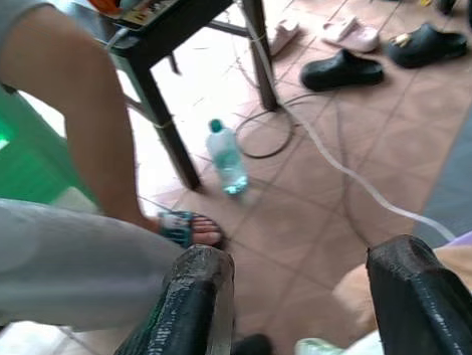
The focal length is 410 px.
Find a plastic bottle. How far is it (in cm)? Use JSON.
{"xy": [223, 148], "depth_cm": 93.8}
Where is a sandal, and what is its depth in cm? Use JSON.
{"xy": [427, 46], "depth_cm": 113.3}
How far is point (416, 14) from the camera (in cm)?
126.2
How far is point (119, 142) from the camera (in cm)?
67.2
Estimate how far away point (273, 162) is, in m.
1.060
